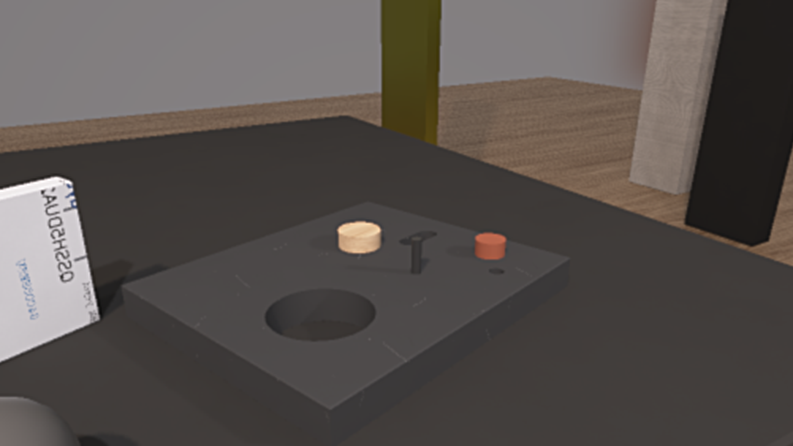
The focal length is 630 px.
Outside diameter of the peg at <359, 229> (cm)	2 cm
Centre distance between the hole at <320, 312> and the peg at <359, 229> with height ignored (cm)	7 cm
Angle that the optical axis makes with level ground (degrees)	20°
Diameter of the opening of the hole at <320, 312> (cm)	4 cm
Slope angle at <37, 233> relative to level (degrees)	90°
